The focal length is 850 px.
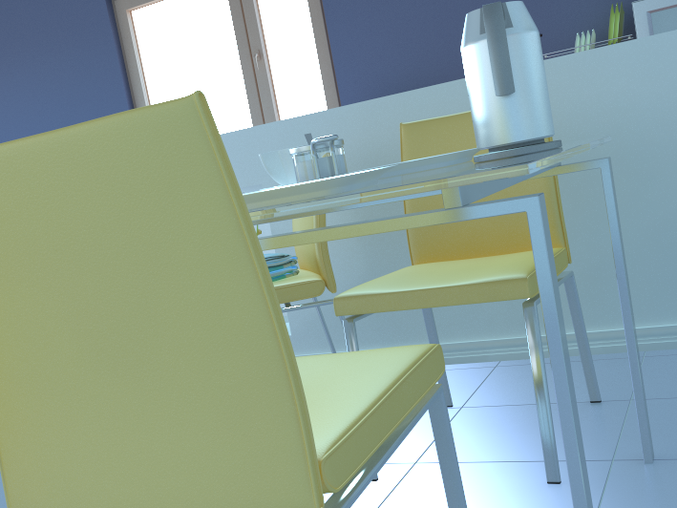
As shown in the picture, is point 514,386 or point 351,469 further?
point 514,386

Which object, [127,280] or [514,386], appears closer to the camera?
[127,280]

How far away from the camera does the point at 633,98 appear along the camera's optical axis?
2.19m

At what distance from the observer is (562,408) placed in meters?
0.94

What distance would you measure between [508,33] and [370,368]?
0.55 m

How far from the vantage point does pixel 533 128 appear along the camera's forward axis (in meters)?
1.26

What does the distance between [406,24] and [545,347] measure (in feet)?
8.96

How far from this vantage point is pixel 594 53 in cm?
221

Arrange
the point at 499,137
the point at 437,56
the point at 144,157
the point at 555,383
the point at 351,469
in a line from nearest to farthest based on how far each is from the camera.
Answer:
1. the point at 144,157
2. the point at 351,469
3. the point at 555,383
4. the point at 499,137
5. the point at 437,56

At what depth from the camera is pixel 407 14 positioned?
463 cm

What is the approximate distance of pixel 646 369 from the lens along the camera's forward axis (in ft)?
6.92

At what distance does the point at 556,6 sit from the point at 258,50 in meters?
1.73

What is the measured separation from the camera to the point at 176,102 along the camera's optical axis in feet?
2.15

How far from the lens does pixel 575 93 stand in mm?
2245

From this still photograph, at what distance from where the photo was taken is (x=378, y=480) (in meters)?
1.68

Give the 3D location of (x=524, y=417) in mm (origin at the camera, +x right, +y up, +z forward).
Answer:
(416, -367, 1905)

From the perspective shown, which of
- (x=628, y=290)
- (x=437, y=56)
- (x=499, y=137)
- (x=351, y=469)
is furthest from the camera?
(x=437, y=56)

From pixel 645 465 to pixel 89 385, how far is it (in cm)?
112

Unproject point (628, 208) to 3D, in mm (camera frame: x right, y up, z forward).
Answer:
(754, 117, 2239)

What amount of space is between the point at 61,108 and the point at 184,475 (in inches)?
211

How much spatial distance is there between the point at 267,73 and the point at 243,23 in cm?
33

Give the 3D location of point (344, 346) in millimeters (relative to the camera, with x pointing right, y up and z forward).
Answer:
(17, -288, 2636)
